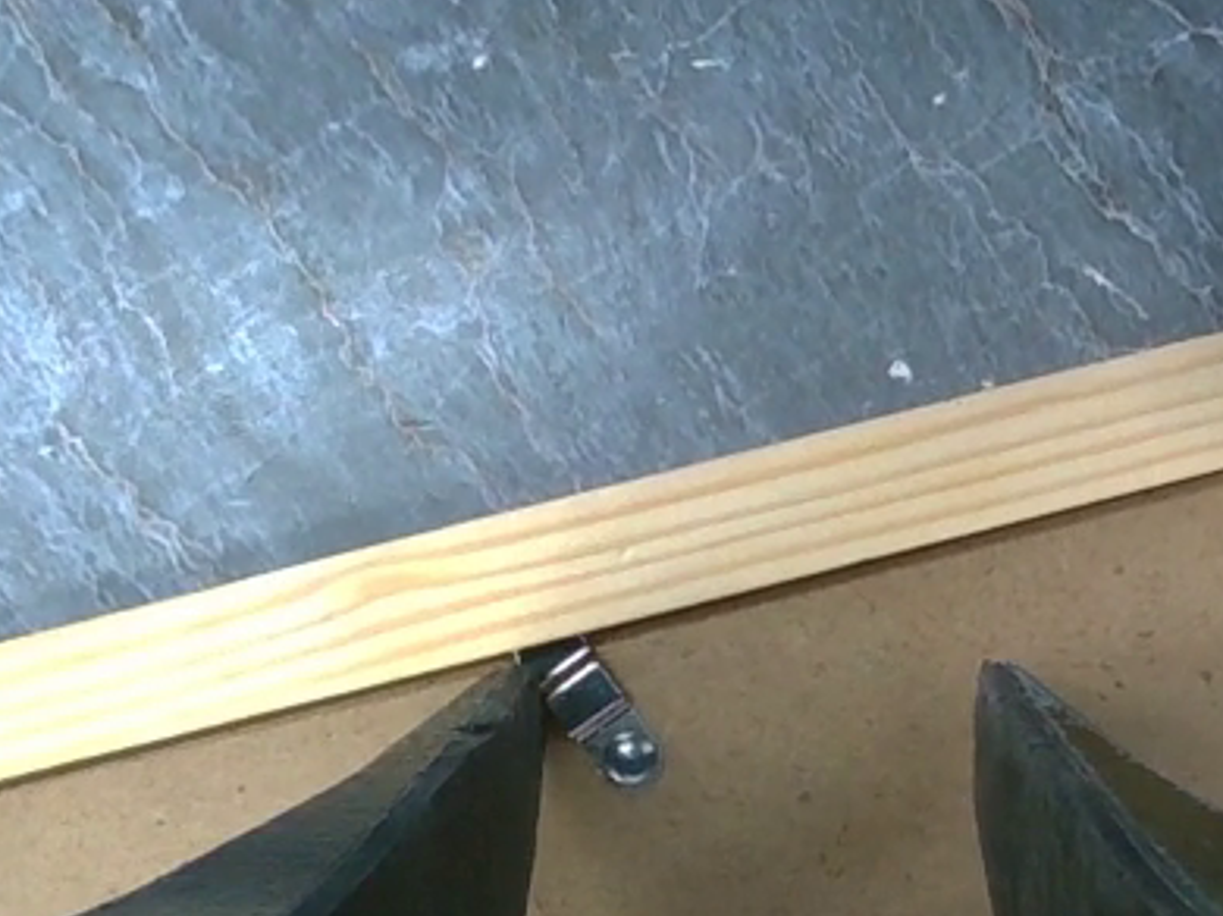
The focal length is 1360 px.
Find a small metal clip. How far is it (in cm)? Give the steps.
Position in the image: (584, 697)
Edges: (546, 647), (647, 783)
Size in pixels = √((647 − 546)² + (783 − 647)²) = 169 px
Physical size ≈ 2.0 cm
Depth = focal length × physical size / size in pixels = 1360 × 2.0 / 169 = 16.1 cm
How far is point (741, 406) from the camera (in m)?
0.166
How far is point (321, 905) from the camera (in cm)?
8.2
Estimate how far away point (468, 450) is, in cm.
16.5
